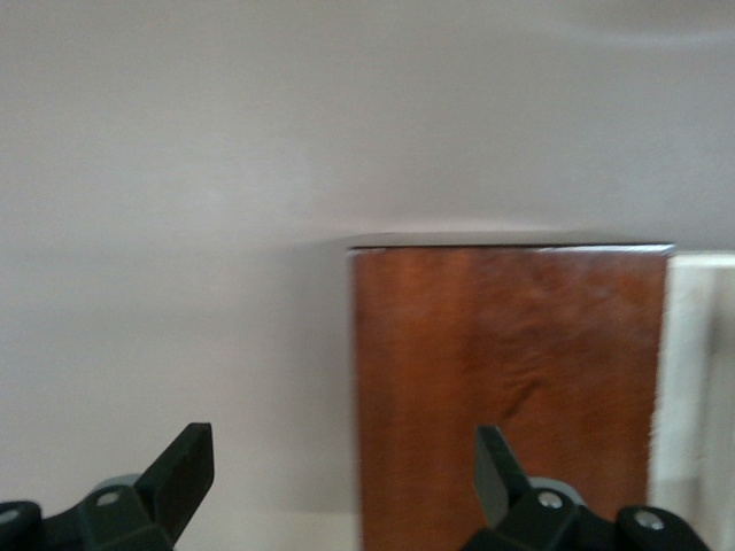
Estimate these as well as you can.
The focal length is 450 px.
The surface at (300, 447) to the surface at (528, 499), how far? Round it. 57 centimetres
For the surface at (280, 23) and the surface at (300, 447), which is farther from the camera? The surface at (300, 447)
How long would a straight line from the surface at (453, 158) to the surface at (280, 23) be? Round it. 27 centimetres
Find the distance between the surface at (528, 499) and the camera. Round it. 11 centimetres
What is the depth value of the surface at (492, 411)? Round it. 38 centimetres
What's the length of the vector from the surface at (106, 465) to the surface at (492, 411)? Round it. 60 centimetres
Estimate how far from the lens the surface at (453, 158) is. Round it. 55 centimetres
